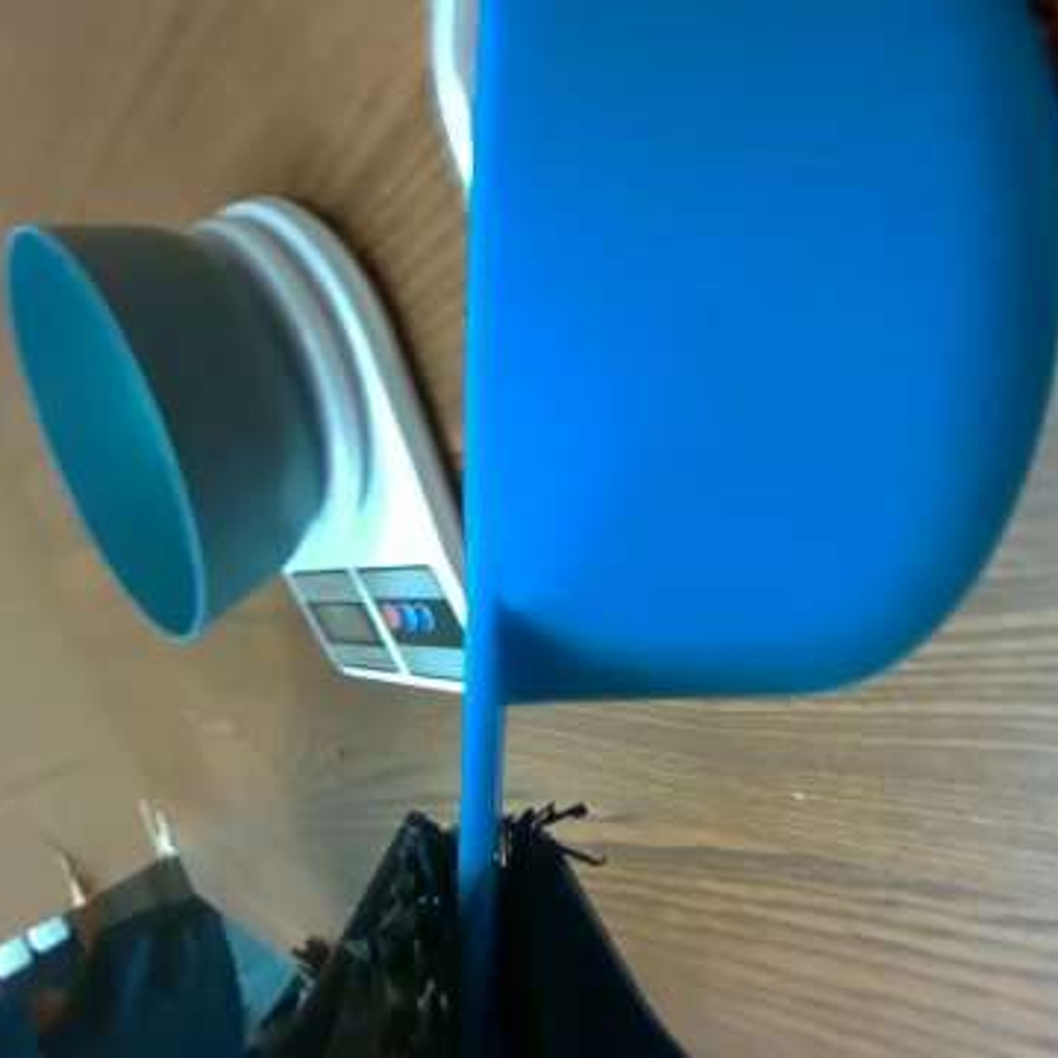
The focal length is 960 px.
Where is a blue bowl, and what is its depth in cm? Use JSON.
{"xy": [166, 383], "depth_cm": 30.2}
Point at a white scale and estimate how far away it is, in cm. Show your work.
Location: (374, 571)
Edges: (278, 201), (409, 683)
Span in the image = sqrt((409 - 278)^2 + (683 - 201)^2) = 499 px
Real span ≈ 21.3 cm
Distance from the camera = focal length * real span / span in the image = 960 * 21.3 / 499 = 41.0 cm
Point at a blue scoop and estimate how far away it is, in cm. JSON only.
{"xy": [774, 189], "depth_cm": 8.1}
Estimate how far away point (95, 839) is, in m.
1.075
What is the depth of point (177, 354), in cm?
30.7
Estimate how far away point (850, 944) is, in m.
0.296
